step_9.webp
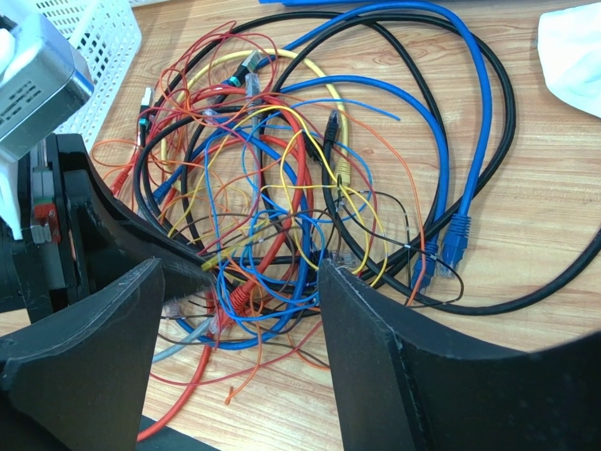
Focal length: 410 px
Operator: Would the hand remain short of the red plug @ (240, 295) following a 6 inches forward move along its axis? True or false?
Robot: False
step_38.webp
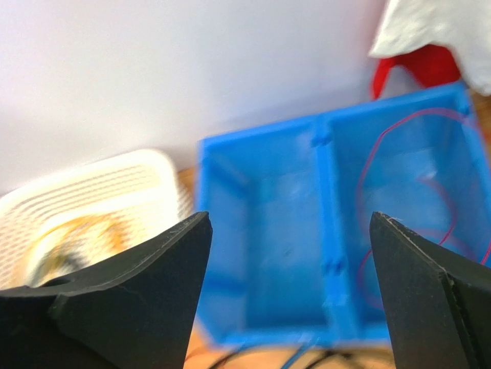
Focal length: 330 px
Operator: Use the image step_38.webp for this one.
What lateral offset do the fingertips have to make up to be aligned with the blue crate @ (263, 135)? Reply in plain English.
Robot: Centering the tool tip on the blue crate @ (263, 135) calls for a sideways translation of 1.2 inches left.
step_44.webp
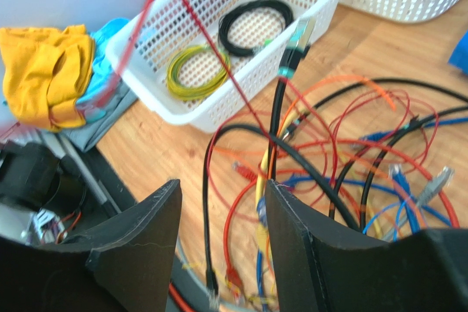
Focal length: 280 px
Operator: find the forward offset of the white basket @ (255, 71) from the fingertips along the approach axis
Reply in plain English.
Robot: Ignoring sideways offset, the white basket @ (255, 71) is ahead of the fingertips along the gripper's axis by 10.0 inches.
